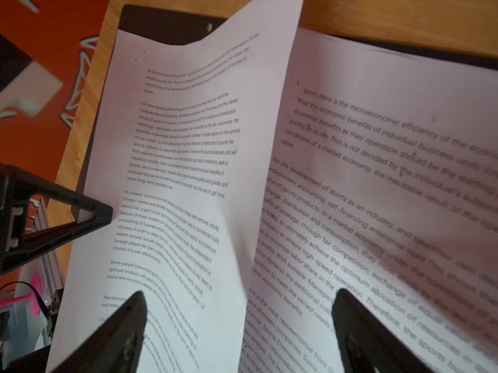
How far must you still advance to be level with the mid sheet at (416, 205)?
30 mm
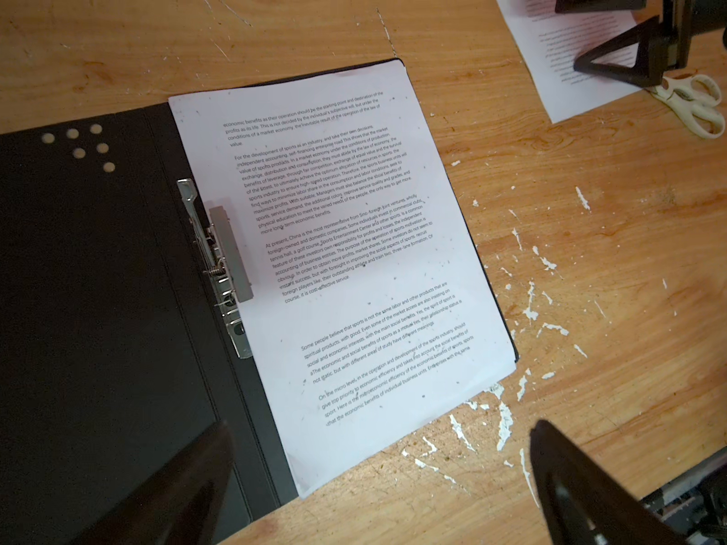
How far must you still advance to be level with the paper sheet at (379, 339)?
148 mm
